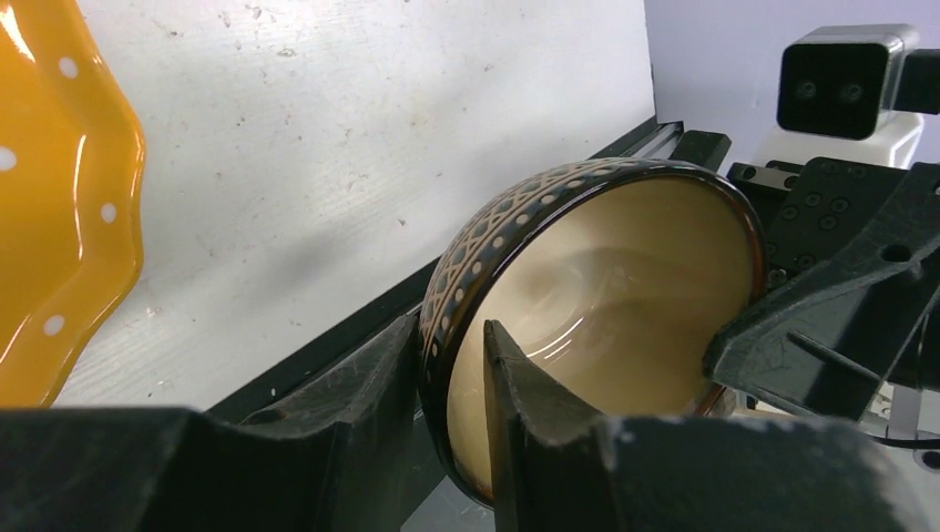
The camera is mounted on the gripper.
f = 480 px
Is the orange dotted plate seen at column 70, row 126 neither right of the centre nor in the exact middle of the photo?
Yes.

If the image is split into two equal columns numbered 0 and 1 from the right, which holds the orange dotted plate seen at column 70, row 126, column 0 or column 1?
Column 1.

